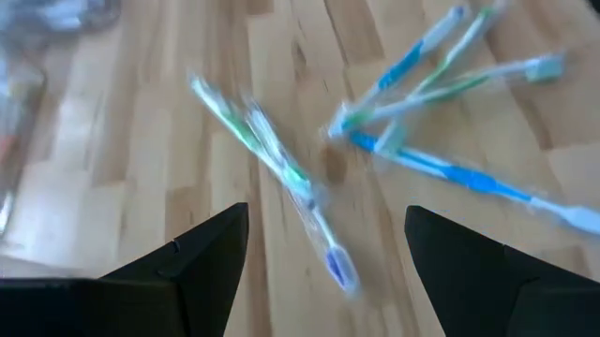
The blue-handled toothbrush at column 582, row 216 is located 18.7 cm from the end effector's fingertips.
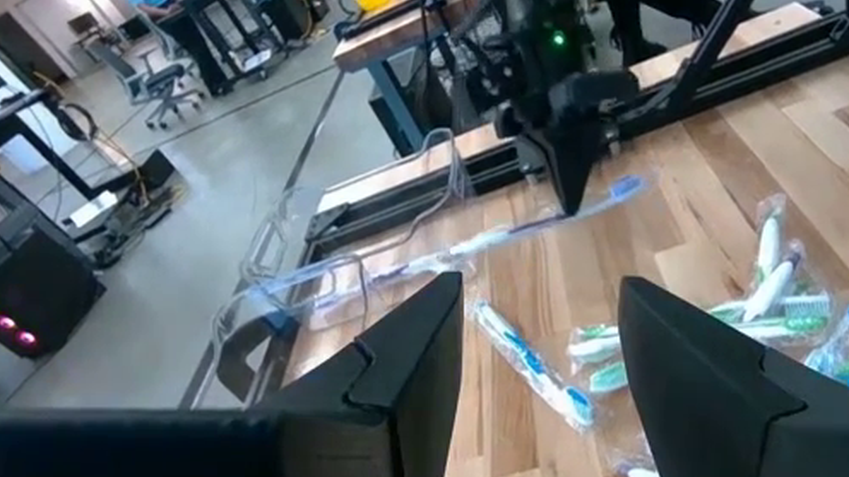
The toothbrush at column 562, row 395 is located 34.7 cm from the end effector's fingertips.
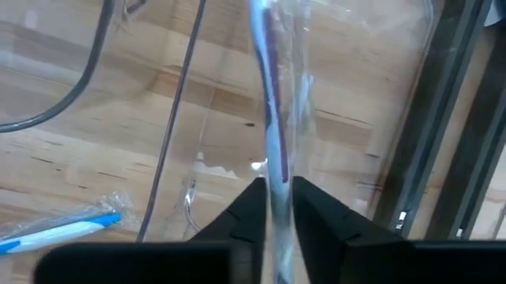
The toothbrush at column 27, row 243 is located 18.0 cm from the end effector's fingertips.
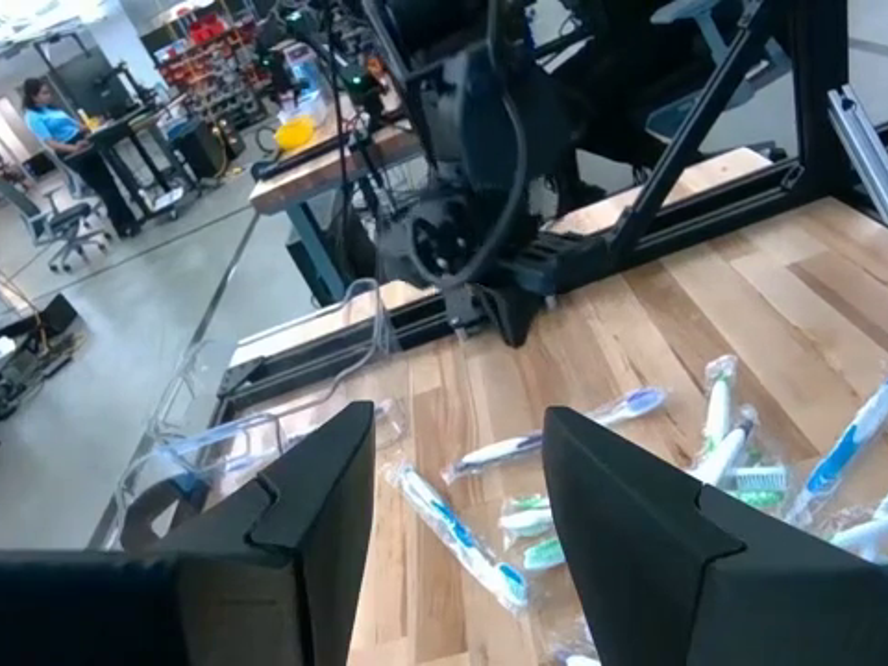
The toothbrush at column 872, row 417 is located 43.1 cm from the end effector's fingertips.
